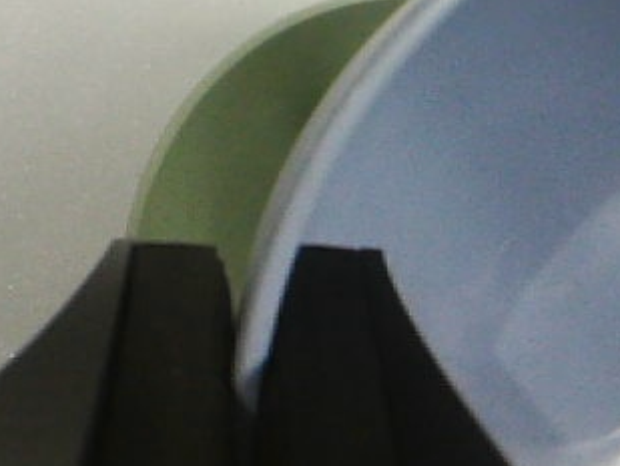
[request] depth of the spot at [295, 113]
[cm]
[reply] approx. 22.3 cm
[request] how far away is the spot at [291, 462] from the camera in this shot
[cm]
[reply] approx. 8.2 cm
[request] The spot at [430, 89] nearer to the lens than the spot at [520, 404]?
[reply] yep
